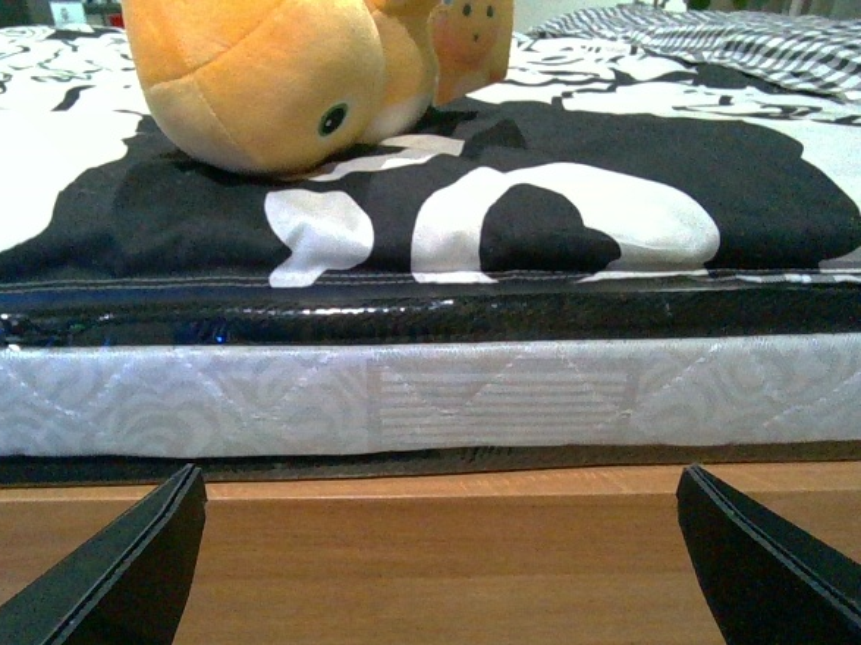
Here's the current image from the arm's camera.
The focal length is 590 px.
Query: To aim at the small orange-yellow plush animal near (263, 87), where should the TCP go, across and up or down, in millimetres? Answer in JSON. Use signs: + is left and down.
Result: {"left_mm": 57, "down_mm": -48}
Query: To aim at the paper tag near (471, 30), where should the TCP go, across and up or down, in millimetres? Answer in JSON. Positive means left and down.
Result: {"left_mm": -33, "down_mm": -66}
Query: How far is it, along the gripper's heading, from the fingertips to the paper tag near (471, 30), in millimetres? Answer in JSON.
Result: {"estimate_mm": 271}
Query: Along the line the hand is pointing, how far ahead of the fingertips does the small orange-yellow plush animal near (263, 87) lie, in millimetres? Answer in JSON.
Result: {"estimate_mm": 165}
